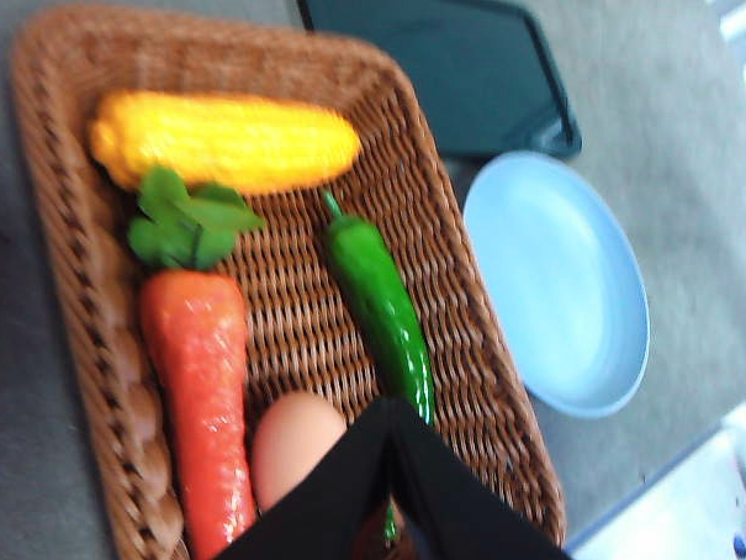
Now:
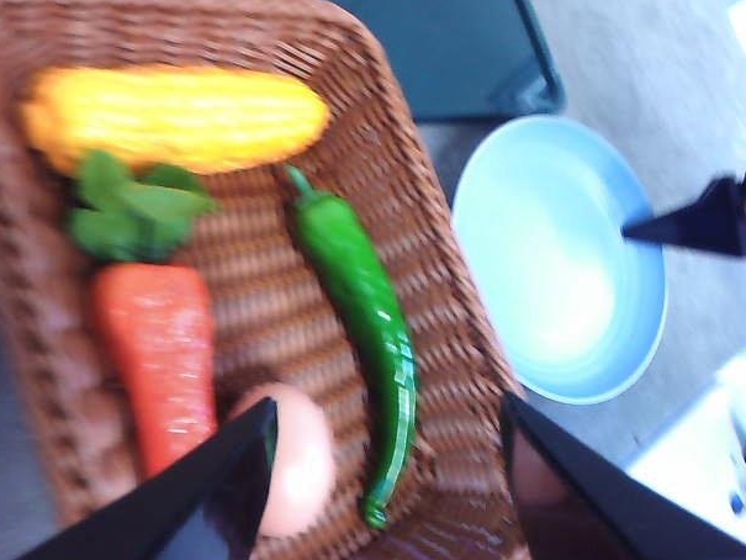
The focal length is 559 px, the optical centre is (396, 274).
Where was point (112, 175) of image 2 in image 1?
[169, 190]
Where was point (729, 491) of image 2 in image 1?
[733, 533]
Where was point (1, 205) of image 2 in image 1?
[69, 209]
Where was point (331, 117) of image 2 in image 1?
[362, 149]
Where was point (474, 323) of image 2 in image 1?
[490, 347]
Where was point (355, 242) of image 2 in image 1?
[381, 264]
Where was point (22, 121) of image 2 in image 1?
[90, 138]
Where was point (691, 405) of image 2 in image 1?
[697, 446]
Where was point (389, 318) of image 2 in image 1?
[409, 338]
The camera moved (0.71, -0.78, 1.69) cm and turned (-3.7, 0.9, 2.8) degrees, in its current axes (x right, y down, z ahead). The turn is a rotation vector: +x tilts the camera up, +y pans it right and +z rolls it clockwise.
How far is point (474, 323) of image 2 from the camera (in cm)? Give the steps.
Same point in image 1: (490, 347)
Lens distortion: small
With the camera's turn undone = (490, 347) rotated by (3.7, -0.9, -2.8) degrees = (483, 306)
Parallax in y = 306 - 323 = -17 px
Pixels from centre = 306 - 274 = 32 px
Depth = (focal length * move down - pixels from centre * move ahead) / parallax = (559 * (-0.78) - 32 * 1.69) / (-17) = (-436.02 - 54.08) / (-17) = -490.1 / (-17) = 28.8 cm
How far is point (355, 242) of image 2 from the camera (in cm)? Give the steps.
Same point in image 1: (381, 264)
Lens distortion: small
With the camera's turn undone = (381, 264) rotated by (3.7, -0.9, -2.8) degrees = (371, 229)
Parallax in x = 371 - 355 = 16 px
Pixels from centre = 371 - 396 = -25 px
Depth = (focal length * move right - pixels from centre * move ahead) / parallax = (559 * 0.71 - (-25) * 1.69) / 16 = (396.89 - (-42.25)) / 16 = 439.14 / 16 = 27.4 cm
